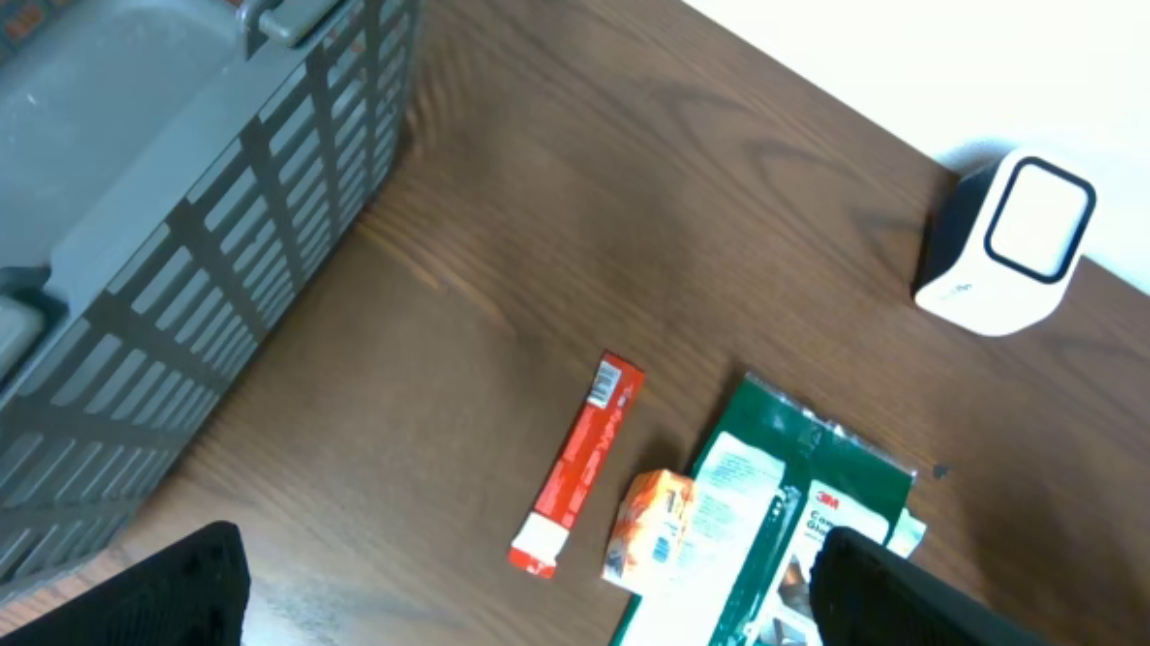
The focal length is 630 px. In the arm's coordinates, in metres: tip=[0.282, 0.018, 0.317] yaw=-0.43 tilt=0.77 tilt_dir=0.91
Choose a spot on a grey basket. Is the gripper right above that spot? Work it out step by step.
Grey basket: pixel (107, 337)
Going straight down, the gripper lands at: (423, 531)
Error right in the image: about -0.117 m
Error up in the image: about 0.063 m
Image right, in the arm's axes = (cos(yaw), sin(yaw)) = (cos(-0.43), sin(-0.43)) = (0.909, -0.417)
Image up, in the arm's axes = (-sin(yaw), cos(yaw)) = (0.417, 0.909)
Move = error right * image right + error up * image up = -0.117 * (0.909, -0.417) + 0.063 * (0.417, 0.909) = (-0.080, 0.106) m
New position = tip + move = (0.282, 0.018) + (-0.080, 0.106) = (0.202, 0.124) m
Distance to move = sqrt((-0.080)^2 + 0.106^2) = 0.133 m
Lined up (within 0.02 m)? 0.133 >= 0.02, so no
